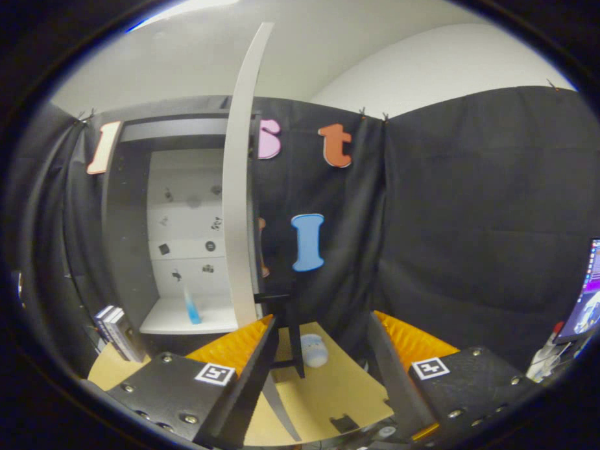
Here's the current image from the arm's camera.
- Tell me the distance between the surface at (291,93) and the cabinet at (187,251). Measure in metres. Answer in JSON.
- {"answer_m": 1.642}
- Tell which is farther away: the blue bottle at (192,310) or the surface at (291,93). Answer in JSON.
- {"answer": "surface at (291,93)"}
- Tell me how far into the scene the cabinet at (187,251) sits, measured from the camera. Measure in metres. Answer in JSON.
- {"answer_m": 0.686}
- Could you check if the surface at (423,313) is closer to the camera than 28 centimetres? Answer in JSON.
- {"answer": false}
